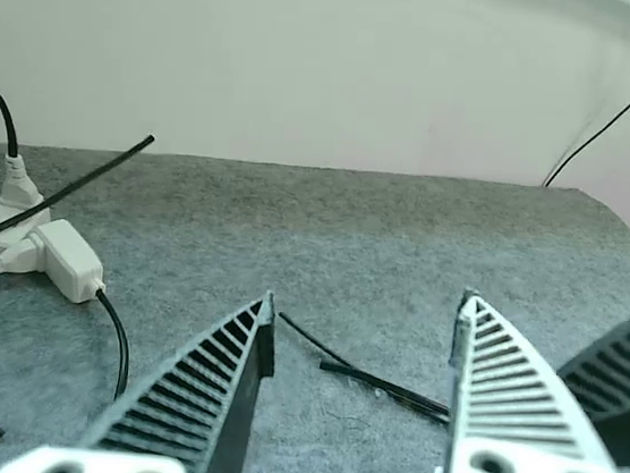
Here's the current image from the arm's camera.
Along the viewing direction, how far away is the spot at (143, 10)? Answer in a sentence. The estimated depth of the spot at (143, 10) from the camera is 396 mm.
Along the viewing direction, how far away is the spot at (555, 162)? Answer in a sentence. The estimated depth of the spot at (555, 162) from the camera is 691 mm.
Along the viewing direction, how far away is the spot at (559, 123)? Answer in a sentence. The estimated depth of the spot at (559, 123) from the camera is 650 mm.
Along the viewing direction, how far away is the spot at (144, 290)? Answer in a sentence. The estimated depth of the spot at (144, 290) from the camera is 334 mm.
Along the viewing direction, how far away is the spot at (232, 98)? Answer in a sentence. The estimated depth of the spot at (232, 98) from the camera is 468 mm.
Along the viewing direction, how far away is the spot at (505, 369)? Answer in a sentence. The estimated depth of the spot at (505, 369) from the camera is 94 mm.
